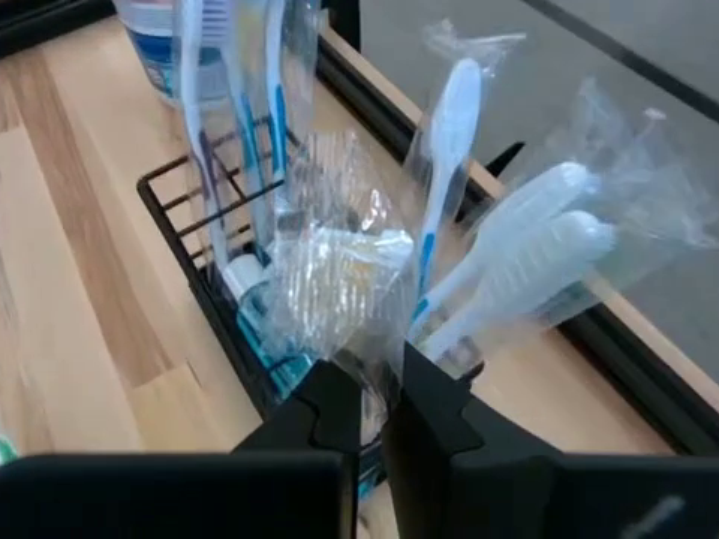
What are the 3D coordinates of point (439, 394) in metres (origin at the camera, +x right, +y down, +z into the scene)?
(0.012, 0.019, 0.076)

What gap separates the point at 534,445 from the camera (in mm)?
63

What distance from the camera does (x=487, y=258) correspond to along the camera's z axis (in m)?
0.128

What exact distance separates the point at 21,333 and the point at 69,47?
11.74 inches

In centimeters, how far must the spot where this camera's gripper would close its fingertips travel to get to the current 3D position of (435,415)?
4.1

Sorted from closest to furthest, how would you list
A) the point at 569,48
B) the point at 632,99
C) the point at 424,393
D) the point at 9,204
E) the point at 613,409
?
the point at 424,393
the point at 613,409
the point at 9,204
the point at 632,99
the point at 569,48

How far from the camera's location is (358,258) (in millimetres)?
91

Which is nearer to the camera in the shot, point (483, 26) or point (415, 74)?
point (415, 74)

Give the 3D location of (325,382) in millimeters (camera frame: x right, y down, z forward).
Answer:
(-6, 18, 79)

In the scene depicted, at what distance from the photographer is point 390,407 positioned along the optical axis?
8.7 centimetres

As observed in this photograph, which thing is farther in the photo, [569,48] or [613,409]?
[569,48]

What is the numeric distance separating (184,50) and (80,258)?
20.4cm

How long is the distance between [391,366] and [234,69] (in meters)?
0.149

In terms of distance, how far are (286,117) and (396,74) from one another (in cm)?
164.0

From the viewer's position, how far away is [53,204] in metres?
0.337

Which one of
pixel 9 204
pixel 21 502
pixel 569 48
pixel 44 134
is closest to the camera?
pixel 21 502

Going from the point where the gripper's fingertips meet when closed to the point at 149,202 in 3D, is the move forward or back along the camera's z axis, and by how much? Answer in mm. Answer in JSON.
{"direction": "forward", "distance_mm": 106}

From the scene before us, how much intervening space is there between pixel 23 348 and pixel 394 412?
0.288 metres

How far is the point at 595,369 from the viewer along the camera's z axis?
0.892ft

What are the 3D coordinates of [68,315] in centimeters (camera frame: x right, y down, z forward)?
(-18.3, 2.9, 29.1)

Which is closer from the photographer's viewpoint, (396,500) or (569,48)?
(396,500)

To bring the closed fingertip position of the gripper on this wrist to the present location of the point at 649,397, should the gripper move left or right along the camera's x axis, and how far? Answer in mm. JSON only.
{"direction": "right", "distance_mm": 142}

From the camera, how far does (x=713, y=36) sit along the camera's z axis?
1776mm

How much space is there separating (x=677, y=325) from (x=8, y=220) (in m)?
1.359

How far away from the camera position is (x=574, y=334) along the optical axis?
0.280 metres

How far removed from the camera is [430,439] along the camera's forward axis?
67 mm

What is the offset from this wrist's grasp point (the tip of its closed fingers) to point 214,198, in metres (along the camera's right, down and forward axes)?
(-0.069, -0.052, 0.111)
